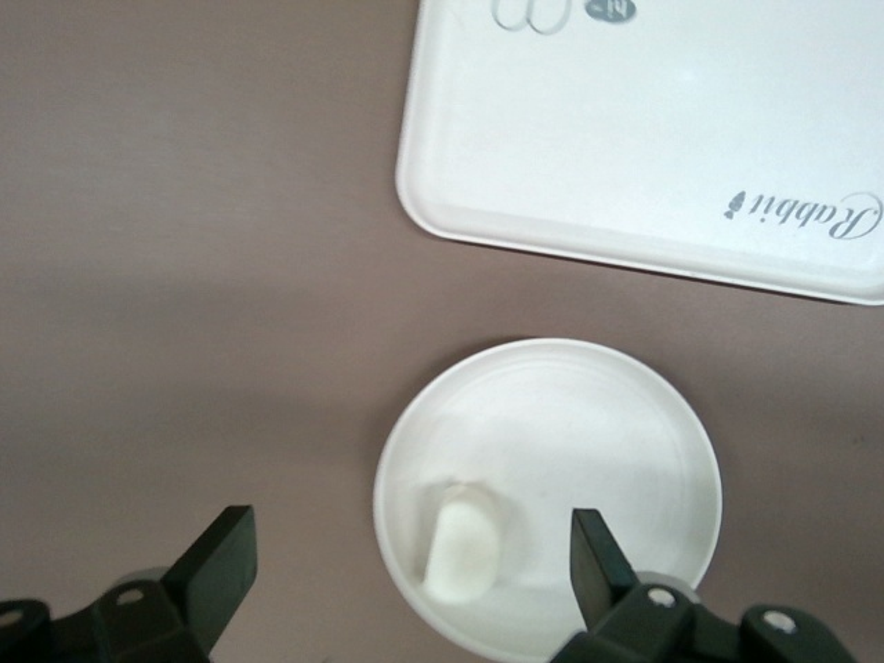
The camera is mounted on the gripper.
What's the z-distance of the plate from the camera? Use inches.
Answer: 12.6 inches from the camera.
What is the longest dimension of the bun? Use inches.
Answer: Around 2.7 inches long.
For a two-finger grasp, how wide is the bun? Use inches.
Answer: Approximately 1.6 inches.
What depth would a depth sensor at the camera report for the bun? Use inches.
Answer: Around 12.1 inches.
